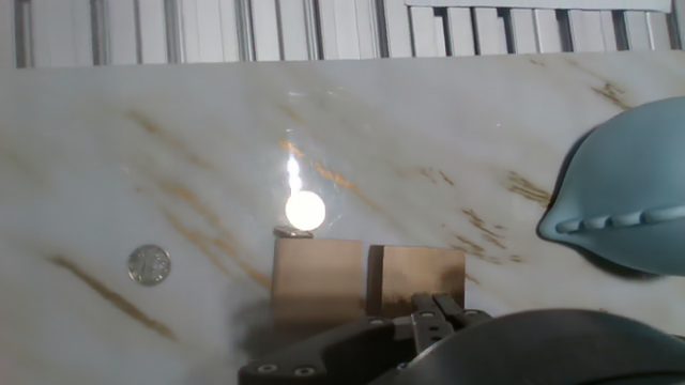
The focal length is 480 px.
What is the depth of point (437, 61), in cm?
33.6
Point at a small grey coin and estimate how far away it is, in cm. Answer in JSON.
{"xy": [148, 260], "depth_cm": 29.7}
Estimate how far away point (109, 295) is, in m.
0.293
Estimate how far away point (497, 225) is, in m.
0.331
